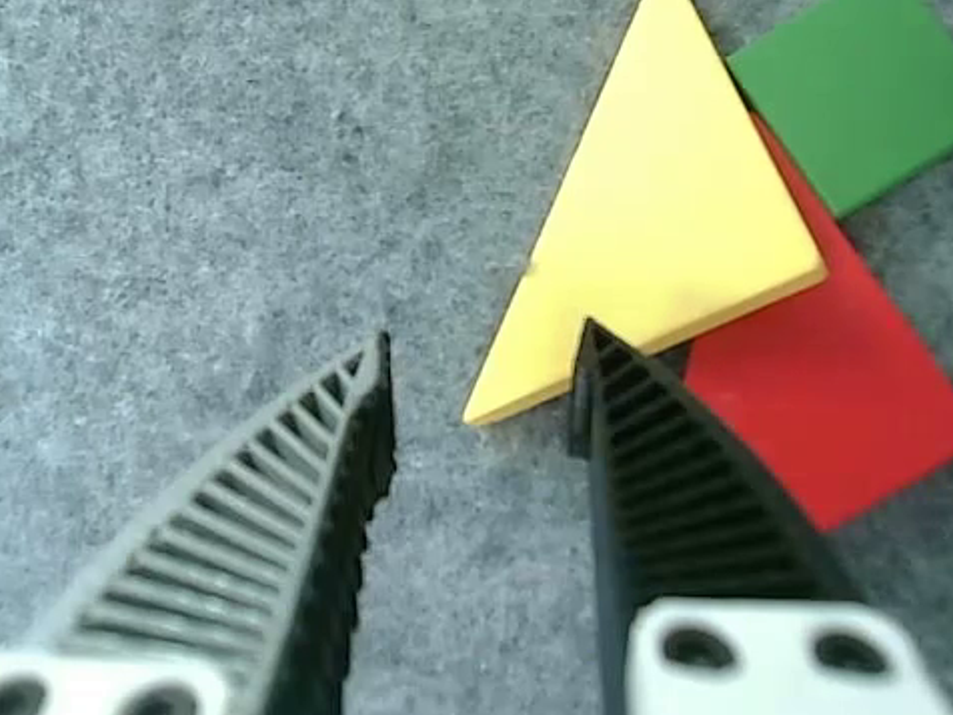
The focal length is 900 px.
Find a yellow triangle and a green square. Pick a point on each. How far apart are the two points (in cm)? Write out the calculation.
Yellow triangle: pixel (669, 229), depth ~ 15.6 cm
Green square: pixel (867, 89), depth ~ 16.0 cm
Gap across the image ~ 4.4 cm
Depth gap = 16.0 - 15.6 = 0.4 cm
Distance = sqrt(gap across the image**2 + depth gap**2) = sqrt(4.4**2 + 0.4**2) = 4.4 cm
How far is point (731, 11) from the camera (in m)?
0.177
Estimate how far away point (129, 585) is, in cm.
8.4
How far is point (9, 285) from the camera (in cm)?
19.4
